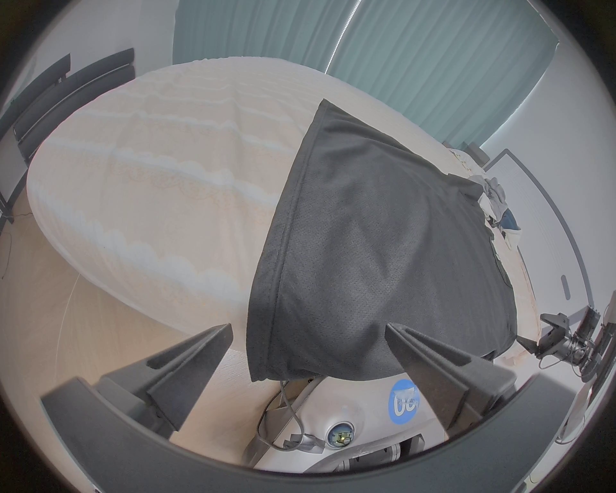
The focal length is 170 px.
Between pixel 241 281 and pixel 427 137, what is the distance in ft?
4.026

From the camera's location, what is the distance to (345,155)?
0.194 m

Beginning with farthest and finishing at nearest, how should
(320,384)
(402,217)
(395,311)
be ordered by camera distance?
(320,384), (402,217), (395,311)

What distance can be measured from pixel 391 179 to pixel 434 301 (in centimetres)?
16.7

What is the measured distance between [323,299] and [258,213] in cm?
7.5

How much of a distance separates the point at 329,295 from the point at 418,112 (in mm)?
1873

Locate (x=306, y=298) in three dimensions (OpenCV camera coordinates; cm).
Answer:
(0.0, 3.2, 10.0)

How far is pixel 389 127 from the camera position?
42.0 cm

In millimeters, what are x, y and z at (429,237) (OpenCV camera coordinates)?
(152, -11, 180)

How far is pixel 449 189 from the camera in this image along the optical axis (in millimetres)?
327

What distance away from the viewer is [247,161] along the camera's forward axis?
138 millimetres

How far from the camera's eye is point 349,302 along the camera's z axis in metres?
0.107

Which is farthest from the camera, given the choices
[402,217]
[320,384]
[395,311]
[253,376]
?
[320,384]

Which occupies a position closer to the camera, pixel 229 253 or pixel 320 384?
pixel 229 253

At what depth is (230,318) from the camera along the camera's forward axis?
0.305ft

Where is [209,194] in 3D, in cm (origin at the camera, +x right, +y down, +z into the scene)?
(-7.2, -3.8, 10.9)

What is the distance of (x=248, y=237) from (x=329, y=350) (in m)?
0.091

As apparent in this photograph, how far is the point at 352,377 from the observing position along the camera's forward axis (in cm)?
10.0

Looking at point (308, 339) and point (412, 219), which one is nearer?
point (308, 339)

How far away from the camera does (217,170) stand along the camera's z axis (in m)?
0.120

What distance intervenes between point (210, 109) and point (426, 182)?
0.382 meters

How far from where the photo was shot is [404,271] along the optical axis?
0.447ft
